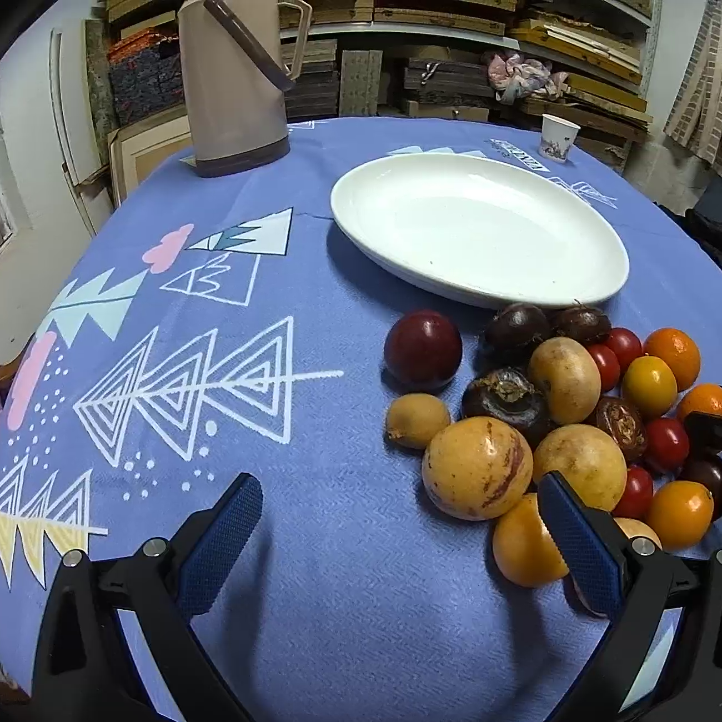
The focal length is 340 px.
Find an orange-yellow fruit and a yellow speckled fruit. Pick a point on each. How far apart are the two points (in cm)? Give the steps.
Orange-yellow fruit: at (522, 547), depth: about 11.2 cm
Yellow speckled fruit: at (475, 470), depth: about 11.7 cm
Difference in the image plane: about 3.7 cm
Depth difference = 11.7 - 11.2 = 0.5 cm
Total distance = sqrt(difference in the image plane^2 + depth difference^2) = sqrt(3.7^2 + 0.5^2) = 3.7 cm
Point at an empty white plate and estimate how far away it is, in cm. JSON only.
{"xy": [478, 228], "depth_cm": 28.0}
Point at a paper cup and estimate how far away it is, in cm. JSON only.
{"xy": [558, 136], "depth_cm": 44.7}
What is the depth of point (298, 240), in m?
0.267
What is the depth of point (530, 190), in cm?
31.8
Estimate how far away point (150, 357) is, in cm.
18.4
